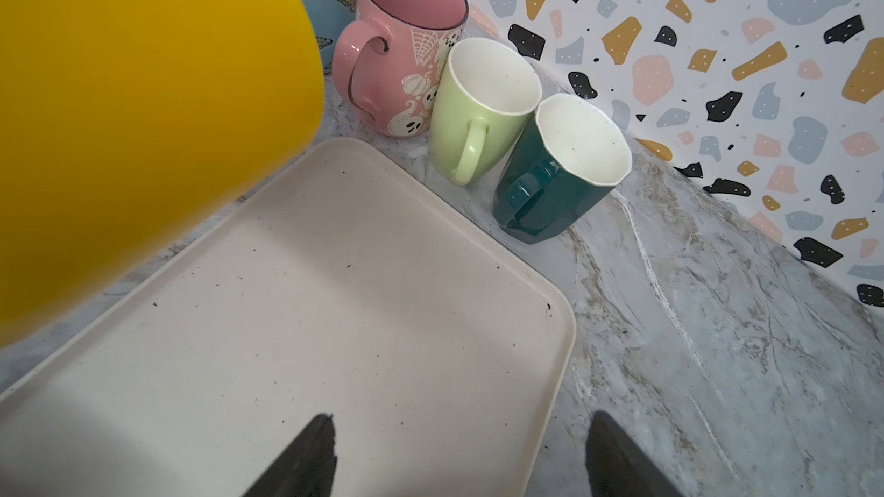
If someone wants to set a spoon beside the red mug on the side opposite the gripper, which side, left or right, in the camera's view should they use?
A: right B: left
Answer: B
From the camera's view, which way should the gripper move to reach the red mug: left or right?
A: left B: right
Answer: A
